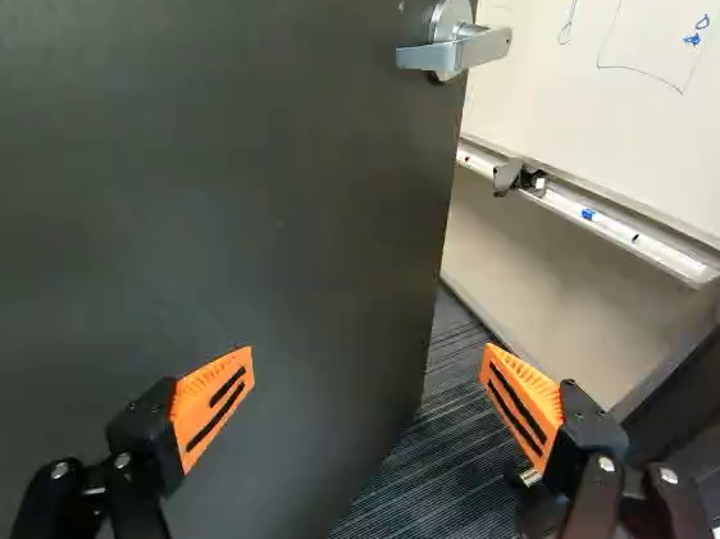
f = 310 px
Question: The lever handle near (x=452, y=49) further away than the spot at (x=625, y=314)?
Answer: No.

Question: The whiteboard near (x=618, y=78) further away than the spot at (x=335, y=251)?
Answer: Yes.

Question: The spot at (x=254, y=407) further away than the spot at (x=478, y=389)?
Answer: No.

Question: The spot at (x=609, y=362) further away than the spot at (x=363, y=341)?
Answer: Yes.

